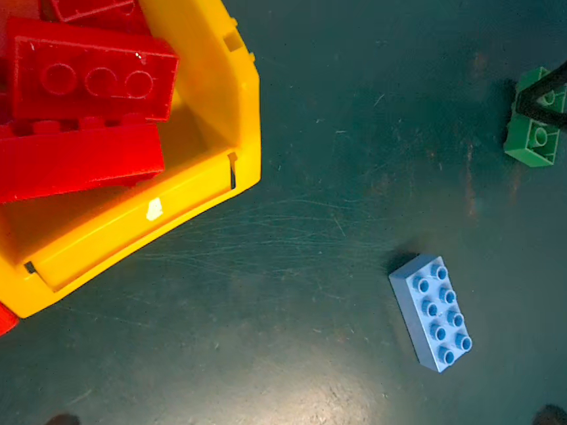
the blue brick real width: 4 cm.
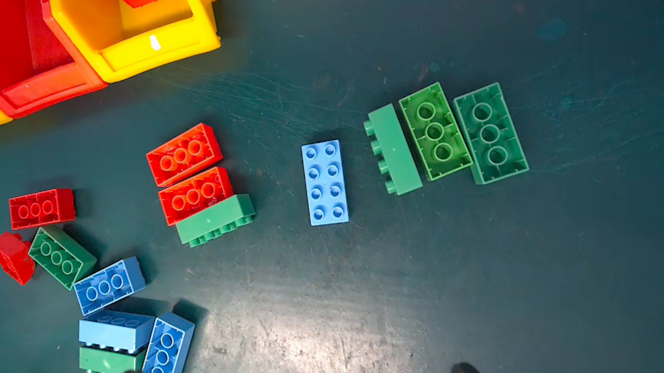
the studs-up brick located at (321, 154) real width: 3 cm.
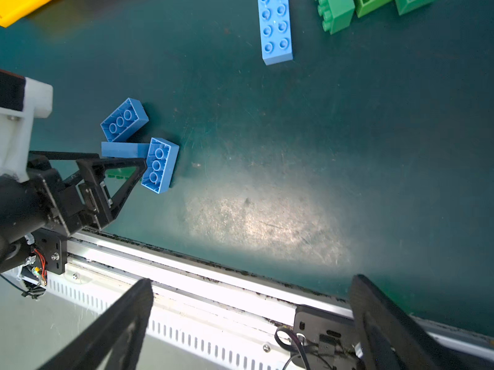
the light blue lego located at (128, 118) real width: 4 cm.
